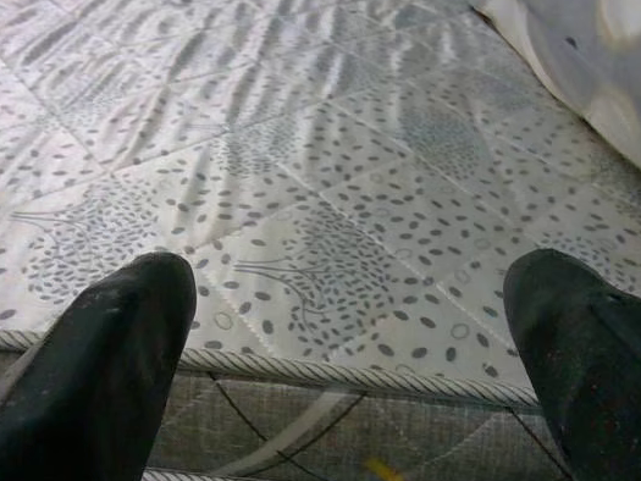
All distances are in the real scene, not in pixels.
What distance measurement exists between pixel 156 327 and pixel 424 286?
21.9 cm

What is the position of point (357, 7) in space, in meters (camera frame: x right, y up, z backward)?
(0.046, 0.292, -0.629)

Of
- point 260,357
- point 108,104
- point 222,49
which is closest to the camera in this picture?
point 260,357

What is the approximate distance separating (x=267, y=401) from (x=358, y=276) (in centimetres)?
8.7

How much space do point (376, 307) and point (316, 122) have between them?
19.6 cm

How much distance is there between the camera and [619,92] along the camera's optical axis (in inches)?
13.67

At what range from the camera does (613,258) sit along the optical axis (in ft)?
1.033

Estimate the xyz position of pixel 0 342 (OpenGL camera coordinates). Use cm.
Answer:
(-15.5, -5.0, -24.0)

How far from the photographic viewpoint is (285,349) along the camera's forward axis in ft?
0.808

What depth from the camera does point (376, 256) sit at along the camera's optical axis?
0.297m

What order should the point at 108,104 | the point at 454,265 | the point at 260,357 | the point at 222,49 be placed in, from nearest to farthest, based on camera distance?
the point at 260,357 < the point at 454,265 < the point at 108,104 < the point at 222,49

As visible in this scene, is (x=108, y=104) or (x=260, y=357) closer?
(x=260, y=357)

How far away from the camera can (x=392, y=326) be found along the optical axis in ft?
0.854

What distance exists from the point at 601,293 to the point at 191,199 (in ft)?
0.931

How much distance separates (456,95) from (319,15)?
224 mm

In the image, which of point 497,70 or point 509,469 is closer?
point 509,469

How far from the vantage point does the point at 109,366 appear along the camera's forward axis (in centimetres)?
6.4

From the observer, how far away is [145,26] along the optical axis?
542 mm

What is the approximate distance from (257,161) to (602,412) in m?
0.316

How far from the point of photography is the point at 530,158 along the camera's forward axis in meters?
0.403

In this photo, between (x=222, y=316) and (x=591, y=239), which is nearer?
(x=222, y=316)

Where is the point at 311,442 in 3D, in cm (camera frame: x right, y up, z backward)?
(-0.4, -10.0, -24.3)

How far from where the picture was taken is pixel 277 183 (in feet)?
1.129
